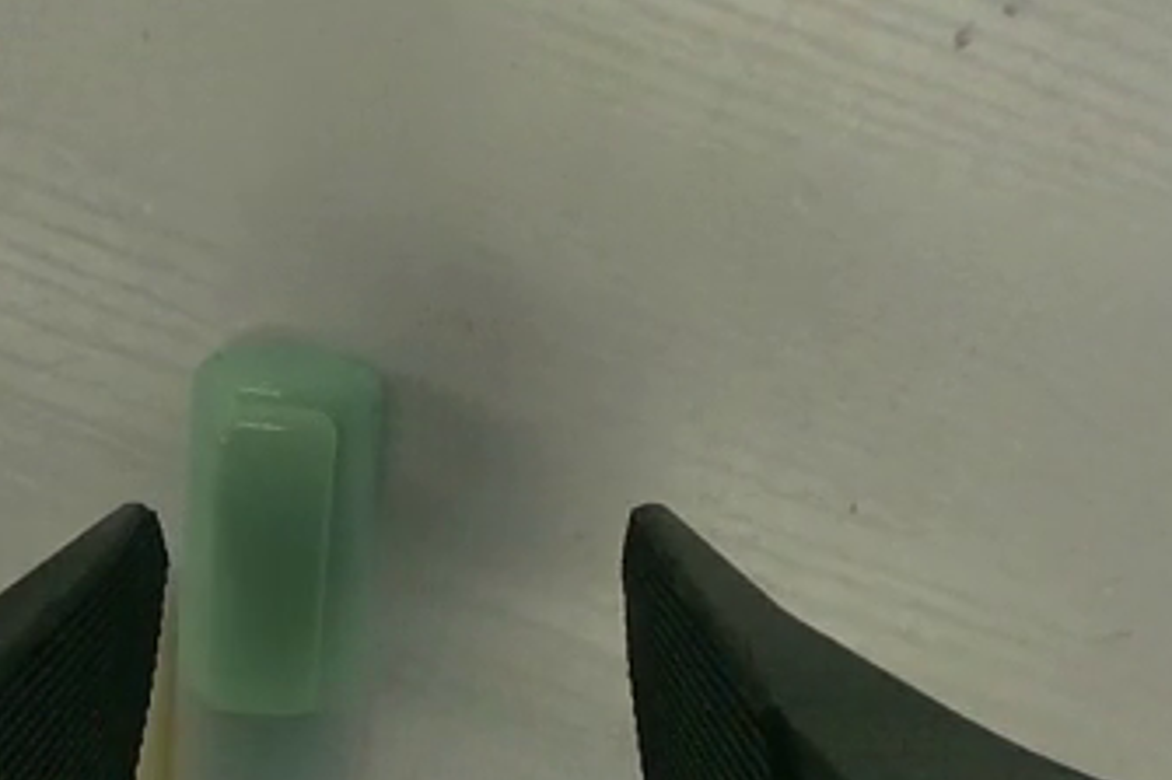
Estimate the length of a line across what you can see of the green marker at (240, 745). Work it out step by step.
Actual size ~ 2.4 cm
Edge pixels: (177, 741), (351, 753)
Size in the image = sqrt((351 - 177)**2 + (753 - 741)**2) = 174 px
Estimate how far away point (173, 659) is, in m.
0.182
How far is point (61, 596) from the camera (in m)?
0.116
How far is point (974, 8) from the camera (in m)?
0.168
